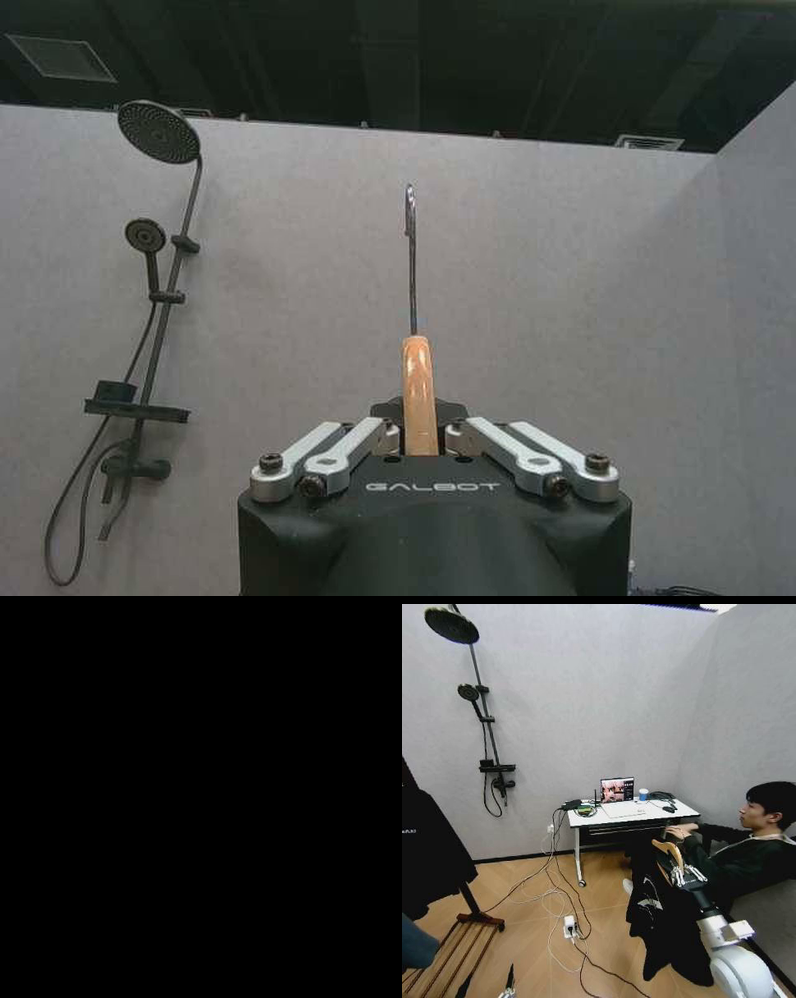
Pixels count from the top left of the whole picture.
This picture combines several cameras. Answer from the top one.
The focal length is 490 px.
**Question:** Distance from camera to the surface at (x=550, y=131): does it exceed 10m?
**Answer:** no

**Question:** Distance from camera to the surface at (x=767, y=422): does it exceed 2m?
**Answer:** no

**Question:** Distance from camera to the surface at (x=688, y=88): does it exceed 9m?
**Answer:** no

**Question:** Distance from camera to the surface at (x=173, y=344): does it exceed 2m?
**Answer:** no

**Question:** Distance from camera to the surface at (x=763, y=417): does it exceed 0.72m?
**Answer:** yes

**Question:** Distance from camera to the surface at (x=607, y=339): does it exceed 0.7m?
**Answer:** yes

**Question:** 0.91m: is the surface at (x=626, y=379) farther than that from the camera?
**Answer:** yes

